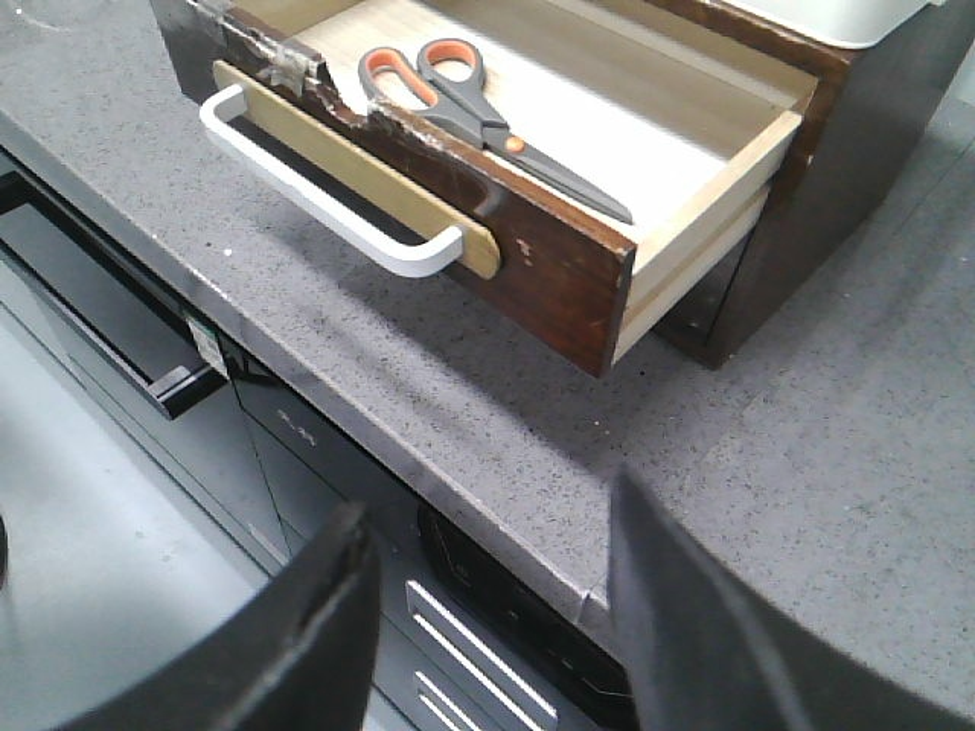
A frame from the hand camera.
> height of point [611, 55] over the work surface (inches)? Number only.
4.7
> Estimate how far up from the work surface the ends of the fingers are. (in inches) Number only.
10.2
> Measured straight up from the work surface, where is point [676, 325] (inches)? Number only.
0.8
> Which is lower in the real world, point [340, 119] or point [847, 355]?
point [847, 355]
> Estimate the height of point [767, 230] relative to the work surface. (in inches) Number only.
4.6
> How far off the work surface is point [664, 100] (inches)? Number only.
4.7
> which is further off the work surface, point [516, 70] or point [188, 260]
point [516, 70]
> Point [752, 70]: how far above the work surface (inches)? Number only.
7.2
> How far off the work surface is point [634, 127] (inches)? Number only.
4.6
